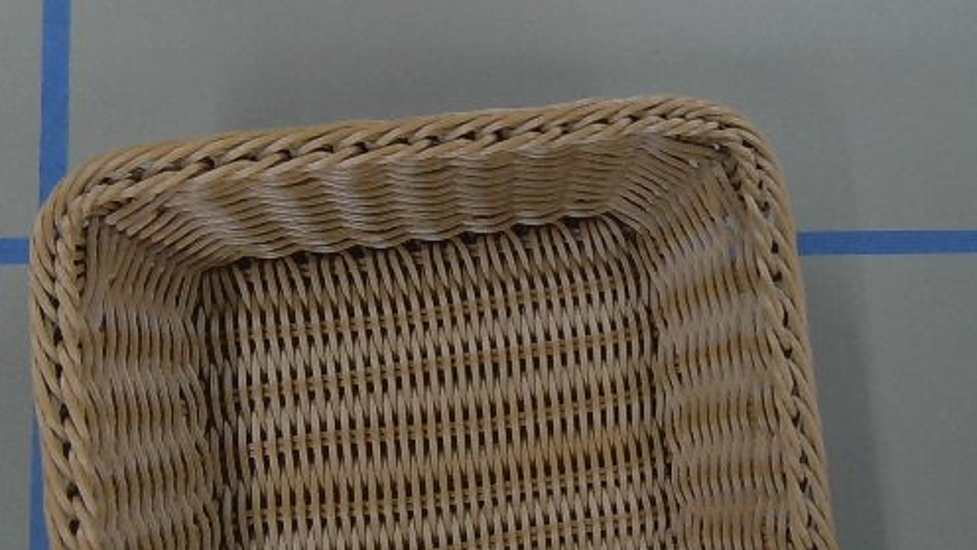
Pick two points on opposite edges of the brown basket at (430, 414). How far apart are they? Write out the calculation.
Physical size ≈ 24.6 cm
Edge pixels: (46, 466), (814, 406)
Apparent size = √((814 - 46)² + (466 - 406)²) = 770 px
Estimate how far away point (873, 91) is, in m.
0.399
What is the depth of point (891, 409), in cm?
38.5
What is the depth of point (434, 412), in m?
0.349
